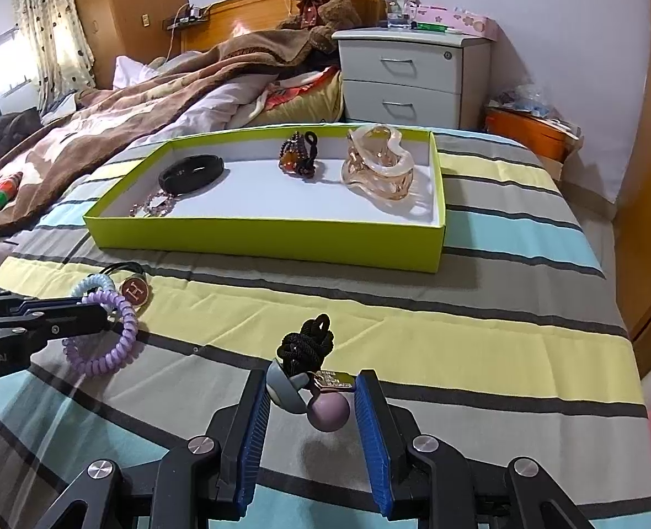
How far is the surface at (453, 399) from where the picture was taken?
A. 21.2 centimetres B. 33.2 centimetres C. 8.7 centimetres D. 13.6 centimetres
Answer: D.
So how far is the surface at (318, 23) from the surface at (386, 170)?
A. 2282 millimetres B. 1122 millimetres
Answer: B.
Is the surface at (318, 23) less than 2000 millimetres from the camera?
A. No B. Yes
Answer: B.
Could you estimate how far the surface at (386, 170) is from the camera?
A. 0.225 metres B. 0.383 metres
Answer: A.
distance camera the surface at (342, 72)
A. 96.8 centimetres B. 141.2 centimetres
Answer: A.
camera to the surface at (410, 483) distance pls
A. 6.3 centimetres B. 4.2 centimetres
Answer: A.
